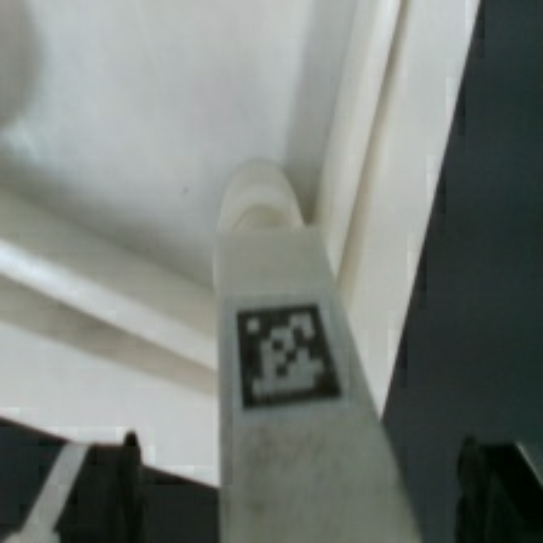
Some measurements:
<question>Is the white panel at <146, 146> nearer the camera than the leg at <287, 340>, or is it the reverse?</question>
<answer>The leg</answer>
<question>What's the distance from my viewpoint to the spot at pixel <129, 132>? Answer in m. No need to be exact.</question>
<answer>0.14 meters</answer>
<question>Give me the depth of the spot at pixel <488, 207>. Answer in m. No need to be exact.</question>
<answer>0.16 meters</answer>
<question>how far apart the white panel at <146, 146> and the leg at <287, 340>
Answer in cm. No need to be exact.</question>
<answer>8 centimeters</answer>
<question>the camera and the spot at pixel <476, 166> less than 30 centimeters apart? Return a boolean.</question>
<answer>True</answer>
